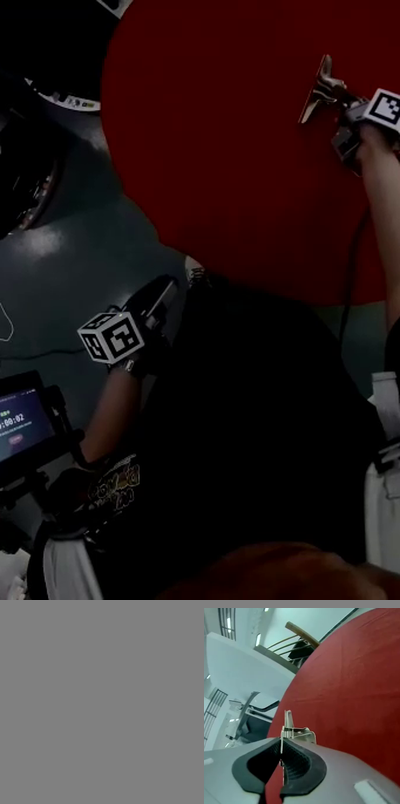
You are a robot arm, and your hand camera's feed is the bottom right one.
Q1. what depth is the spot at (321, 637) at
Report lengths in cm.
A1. 231.9 cm.

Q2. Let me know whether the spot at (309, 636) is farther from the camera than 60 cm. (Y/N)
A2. Y.

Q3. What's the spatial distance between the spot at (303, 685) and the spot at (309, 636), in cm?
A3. 202.6 cm.

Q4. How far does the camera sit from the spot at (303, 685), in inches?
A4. 16.5 in.

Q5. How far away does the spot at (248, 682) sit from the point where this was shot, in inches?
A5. 42.1 in.

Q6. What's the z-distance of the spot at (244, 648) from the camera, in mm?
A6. 567 mm.

